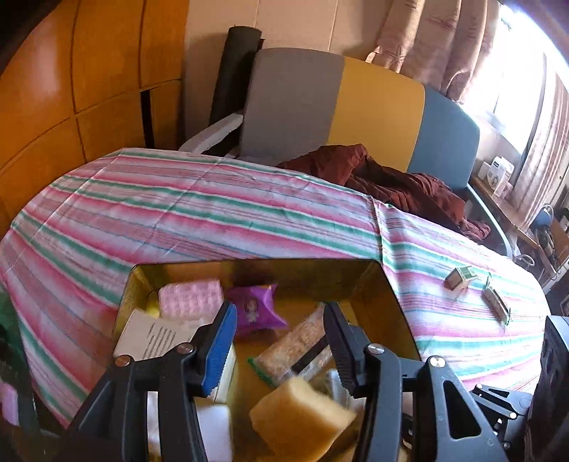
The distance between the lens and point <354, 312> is 25 cm.
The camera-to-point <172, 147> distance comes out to 106 cm.
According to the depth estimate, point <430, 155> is 74 cm from the camera.
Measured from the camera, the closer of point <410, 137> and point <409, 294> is point <409, 294>.
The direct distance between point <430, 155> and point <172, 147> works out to 134 cm.
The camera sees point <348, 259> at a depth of 23 cm.
